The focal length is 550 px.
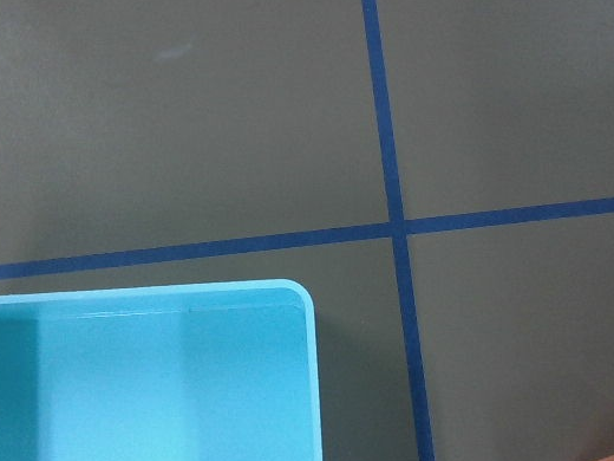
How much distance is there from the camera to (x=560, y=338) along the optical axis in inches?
13.80

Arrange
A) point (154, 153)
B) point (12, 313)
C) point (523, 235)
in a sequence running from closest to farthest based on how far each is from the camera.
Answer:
1. point (12, 313)
2. point (523, 235)
3. point (154, 153)

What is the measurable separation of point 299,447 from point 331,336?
73 mm

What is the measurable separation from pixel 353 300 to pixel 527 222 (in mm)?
127

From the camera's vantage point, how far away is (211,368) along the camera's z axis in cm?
36.0

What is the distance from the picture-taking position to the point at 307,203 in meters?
0.373

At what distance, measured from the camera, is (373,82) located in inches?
15.04

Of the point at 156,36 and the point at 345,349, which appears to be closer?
the point at 345,349

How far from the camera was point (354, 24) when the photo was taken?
389mm

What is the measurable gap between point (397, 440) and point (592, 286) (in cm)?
16.2

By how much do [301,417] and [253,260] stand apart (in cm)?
10.7

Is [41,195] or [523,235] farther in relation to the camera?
[41,195]

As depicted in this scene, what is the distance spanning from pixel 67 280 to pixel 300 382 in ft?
0.567

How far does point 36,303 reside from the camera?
28.7 centimetres

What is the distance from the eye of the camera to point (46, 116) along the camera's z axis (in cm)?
39.5

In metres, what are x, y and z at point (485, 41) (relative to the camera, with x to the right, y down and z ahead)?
(0.125, -0.131, 0.381)

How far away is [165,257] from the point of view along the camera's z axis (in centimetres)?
37.5

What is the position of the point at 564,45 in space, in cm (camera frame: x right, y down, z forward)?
(17.8, -12.8, 37.6)

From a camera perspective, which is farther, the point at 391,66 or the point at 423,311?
the point at 391,66

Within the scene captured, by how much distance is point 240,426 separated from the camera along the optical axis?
0.352 m

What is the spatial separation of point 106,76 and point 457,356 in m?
0.310

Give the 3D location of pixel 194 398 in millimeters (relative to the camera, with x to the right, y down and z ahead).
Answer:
(-73, 110, 357)

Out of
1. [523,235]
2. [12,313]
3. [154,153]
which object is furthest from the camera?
[154,153]
